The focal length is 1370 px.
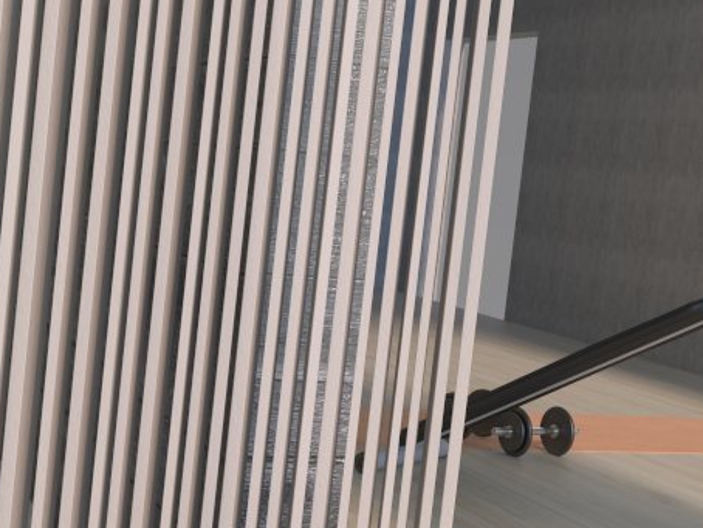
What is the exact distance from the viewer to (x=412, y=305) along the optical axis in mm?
1684

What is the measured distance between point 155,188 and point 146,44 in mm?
164

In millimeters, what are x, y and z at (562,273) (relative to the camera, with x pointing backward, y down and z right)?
(-9111, 62, 1407)

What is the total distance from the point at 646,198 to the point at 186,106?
7065mm

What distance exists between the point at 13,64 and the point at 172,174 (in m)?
0.21

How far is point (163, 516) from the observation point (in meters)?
1.59

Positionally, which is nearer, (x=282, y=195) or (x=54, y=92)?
(x=54, y=92)

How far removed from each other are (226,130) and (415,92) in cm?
24

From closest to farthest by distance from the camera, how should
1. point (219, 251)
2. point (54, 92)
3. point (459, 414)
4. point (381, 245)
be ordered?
point (54, 92) < point (219, 251) < point (459, 414) < point (381, 245)

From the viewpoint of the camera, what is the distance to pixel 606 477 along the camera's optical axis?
15.0 feet

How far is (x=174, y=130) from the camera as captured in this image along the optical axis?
1545 millimetres

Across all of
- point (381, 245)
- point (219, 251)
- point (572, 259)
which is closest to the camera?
point (219, 251)

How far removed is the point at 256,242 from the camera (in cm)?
160

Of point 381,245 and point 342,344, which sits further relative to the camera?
point 381,245

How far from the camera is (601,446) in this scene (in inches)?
201

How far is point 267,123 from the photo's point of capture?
159 cm

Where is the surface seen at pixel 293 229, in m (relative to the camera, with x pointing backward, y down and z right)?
(-2.16, -0.05, -0.09)

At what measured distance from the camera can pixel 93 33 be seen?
1.51 meters

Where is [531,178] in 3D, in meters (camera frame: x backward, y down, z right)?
(-9.56, -0.59, 1.26)

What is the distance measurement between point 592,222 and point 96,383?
296 inches

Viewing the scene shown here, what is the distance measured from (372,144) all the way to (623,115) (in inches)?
263

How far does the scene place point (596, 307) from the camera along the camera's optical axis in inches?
343

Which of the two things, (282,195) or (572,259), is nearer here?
(282,195)
